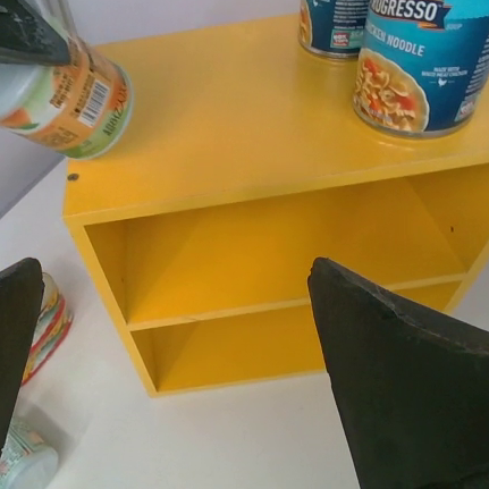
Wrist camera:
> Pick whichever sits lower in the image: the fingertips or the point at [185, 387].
the point at [185, 387]
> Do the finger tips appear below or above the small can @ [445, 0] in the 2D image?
below
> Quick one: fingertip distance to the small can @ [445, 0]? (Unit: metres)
0.220
